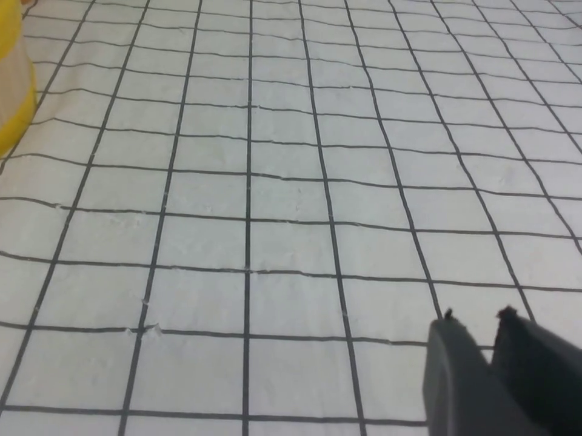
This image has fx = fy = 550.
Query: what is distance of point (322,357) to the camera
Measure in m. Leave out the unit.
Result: 0.252
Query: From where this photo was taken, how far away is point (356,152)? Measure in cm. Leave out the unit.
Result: 37.8
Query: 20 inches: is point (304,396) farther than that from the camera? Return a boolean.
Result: false
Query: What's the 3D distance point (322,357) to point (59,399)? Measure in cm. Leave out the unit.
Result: 11.4
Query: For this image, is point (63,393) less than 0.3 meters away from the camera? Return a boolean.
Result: true
